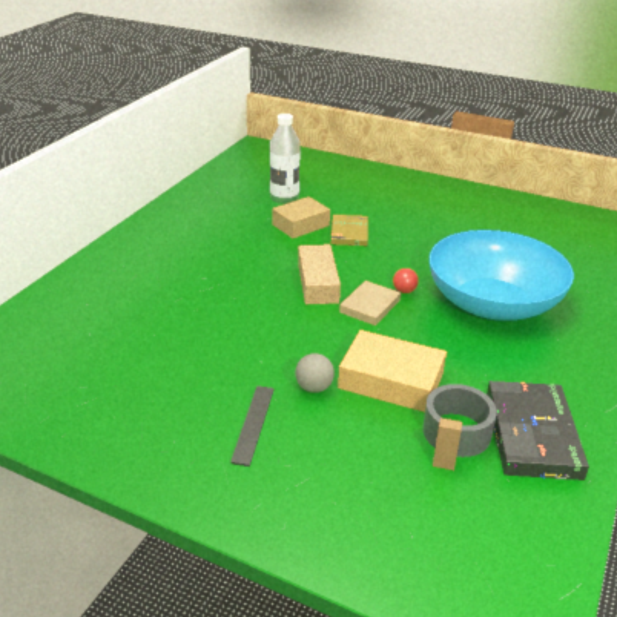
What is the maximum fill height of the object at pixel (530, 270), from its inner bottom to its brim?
69 millimetres.
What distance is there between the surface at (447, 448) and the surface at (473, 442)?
47 millimetres.
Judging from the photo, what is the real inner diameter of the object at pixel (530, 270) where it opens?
233 millimetres.
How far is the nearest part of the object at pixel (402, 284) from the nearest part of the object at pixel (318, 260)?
99 millimetres.
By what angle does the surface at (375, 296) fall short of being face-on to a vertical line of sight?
0 degrees.
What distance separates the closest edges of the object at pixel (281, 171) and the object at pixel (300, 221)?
56 millimetres.
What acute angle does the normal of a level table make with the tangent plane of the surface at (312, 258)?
90 degrees.
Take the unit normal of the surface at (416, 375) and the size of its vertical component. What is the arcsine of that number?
90 degrees.
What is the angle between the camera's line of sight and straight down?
55 degrees.
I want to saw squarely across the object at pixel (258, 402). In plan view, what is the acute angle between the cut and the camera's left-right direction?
9 degrees.
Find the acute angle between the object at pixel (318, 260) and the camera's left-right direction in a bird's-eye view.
84 degrees.
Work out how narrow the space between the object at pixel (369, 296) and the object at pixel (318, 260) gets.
14 millimetres.
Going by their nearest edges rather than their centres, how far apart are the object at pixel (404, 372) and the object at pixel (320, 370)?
8 millimetres.
